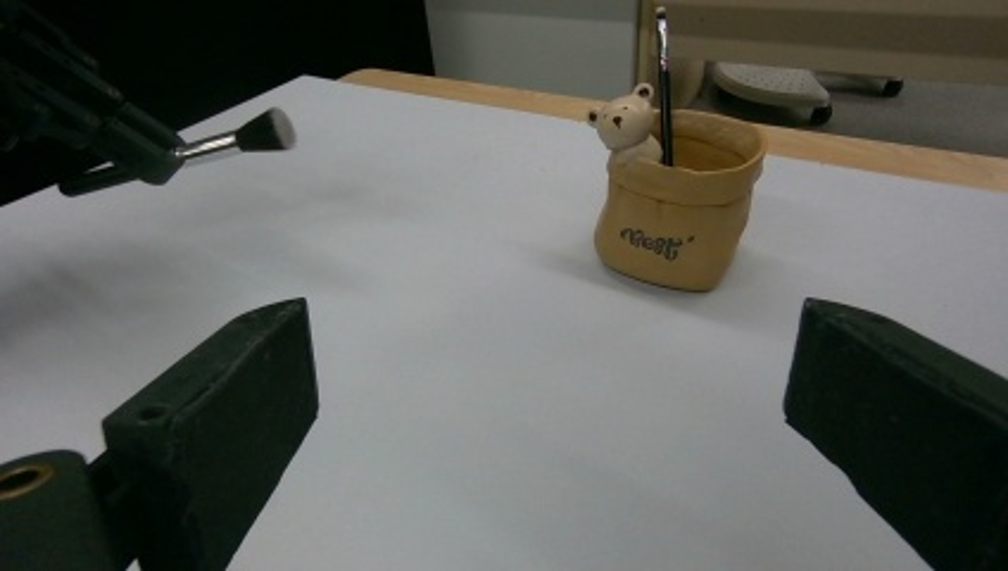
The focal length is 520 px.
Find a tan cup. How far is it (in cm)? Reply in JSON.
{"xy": [673, 217], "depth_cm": 25.9}
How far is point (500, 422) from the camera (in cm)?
23.8
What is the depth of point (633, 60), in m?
1.463
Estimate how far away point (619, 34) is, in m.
1.442
